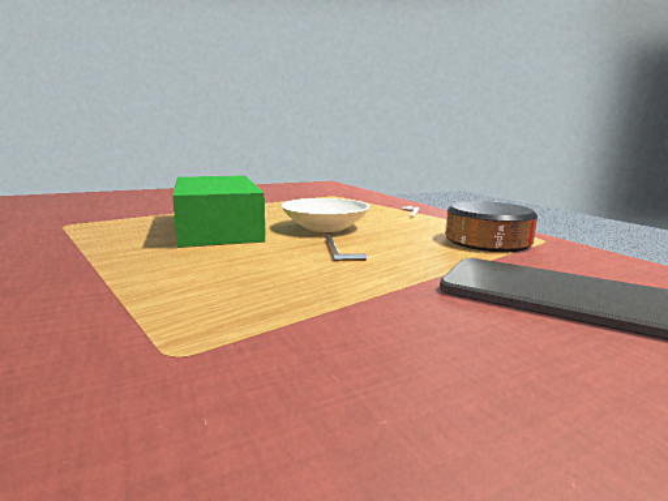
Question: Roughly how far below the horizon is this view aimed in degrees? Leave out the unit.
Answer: 16

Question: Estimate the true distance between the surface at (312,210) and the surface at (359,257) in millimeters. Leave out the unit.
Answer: 166

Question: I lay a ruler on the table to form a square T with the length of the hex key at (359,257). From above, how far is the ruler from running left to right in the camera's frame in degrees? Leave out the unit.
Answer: 7

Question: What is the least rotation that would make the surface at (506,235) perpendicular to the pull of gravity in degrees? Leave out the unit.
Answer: 90

